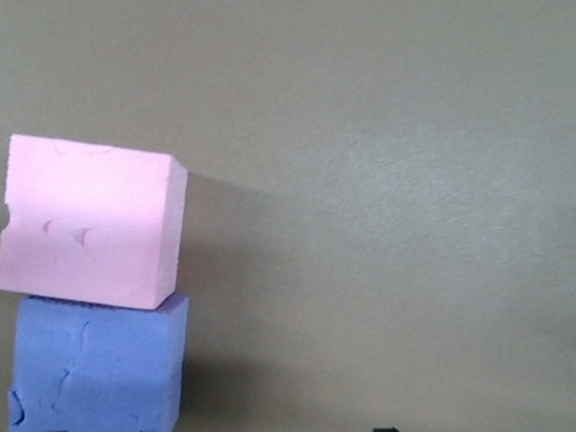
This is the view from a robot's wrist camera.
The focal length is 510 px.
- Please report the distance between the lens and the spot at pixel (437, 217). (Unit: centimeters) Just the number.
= 25.7
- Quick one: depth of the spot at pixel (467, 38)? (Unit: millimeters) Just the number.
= 260
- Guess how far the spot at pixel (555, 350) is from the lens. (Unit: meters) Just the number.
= 0.260
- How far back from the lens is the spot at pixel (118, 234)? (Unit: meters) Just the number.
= 0.191
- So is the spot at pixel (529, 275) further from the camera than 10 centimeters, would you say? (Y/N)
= Y
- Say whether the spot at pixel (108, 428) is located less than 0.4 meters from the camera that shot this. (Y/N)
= Y
